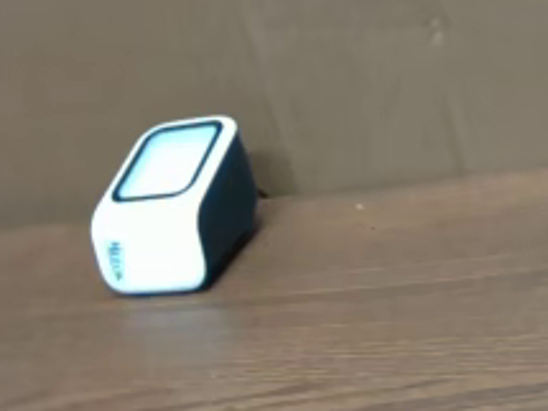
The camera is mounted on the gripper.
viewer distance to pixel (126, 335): 57.2 cm
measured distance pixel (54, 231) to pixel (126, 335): 26.5 cm
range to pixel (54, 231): 80.8 cm
